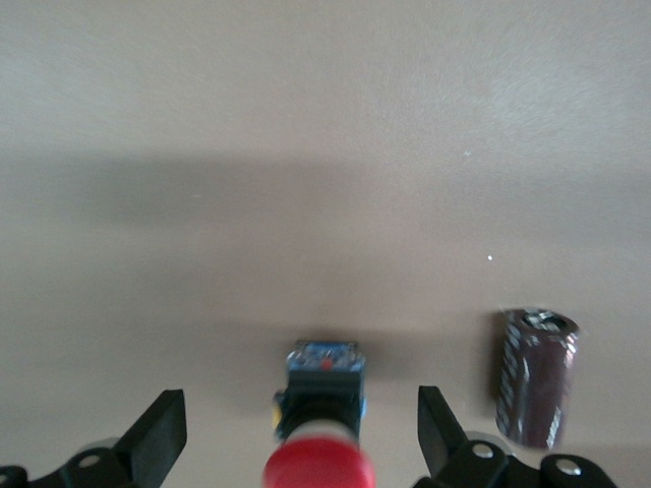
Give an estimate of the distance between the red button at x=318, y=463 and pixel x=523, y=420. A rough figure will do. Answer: 0.11 meters
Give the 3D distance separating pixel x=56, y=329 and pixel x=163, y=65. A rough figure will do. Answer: 0.14 meters
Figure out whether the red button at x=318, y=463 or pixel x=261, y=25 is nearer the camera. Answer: the red button at x=318, y=463
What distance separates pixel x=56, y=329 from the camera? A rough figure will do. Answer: 0.20 meters
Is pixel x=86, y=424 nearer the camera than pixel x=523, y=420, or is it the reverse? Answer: pixel x=523, y=420
